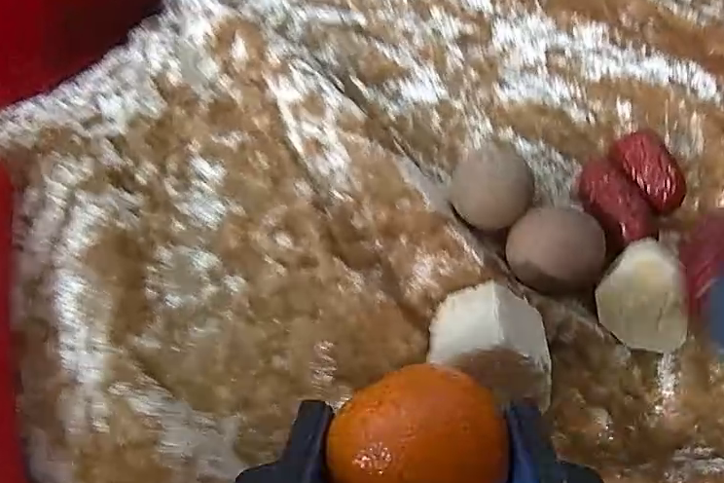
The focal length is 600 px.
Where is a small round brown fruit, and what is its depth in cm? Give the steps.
Pixel: (556, 248)
Opposite edges: (506, 250), (606, 250)
Span in pixels = 606 - 506 = 100 px
Real span ≈ 2.7 cm
Depth = focal length * real span / span in pixels = 600 * 2.7 / 100 = 16.2 cm
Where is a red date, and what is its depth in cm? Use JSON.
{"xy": [637, 156], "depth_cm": 16.8}
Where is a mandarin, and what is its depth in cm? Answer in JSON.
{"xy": [416, 446], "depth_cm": 9.9}
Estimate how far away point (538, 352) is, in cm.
13.4
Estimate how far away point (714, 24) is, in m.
0.184
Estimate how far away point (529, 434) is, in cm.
10.5
